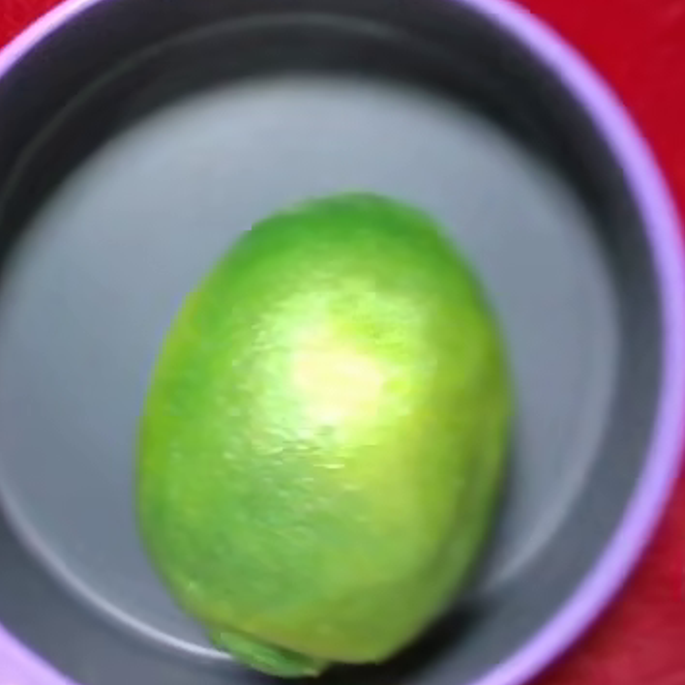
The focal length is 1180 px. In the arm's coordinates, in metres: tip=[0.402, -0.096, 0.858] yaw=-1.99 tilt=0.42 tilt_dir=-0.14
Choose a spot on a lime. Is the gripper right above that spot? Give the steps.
Lime: pixel (320, 424)
Where the gripper would land: (307, 457)
Offset right in the image ≈ 0.002 m
Offset up in the image ≈ 0.005 m
Image right, in the arm's axes = (cos(yaw), sin(yaw)) = (cos(-1.99), sin(-1.99)) = (-0.407, -0.913)
Image up, in the arm's axes = (-sin(yaw), cos(yaw)) = (0.913, -0.407)
Move = offset right * image right + offset up * image up = 0.002 * (-0.407, -0.913) + 0.005 * (0.913, -0.407) = (0.004, -0.004) m
New position = tip + move = (0.402, -0.096) + (0.004, -0.004) = (0.406, -0.100) m
Distance to move = sqrt(0.004^2 + (-0.004)^2) = 0.006 m
Lined up (within 0.02 m)? 0.006 < 0.02, so yes
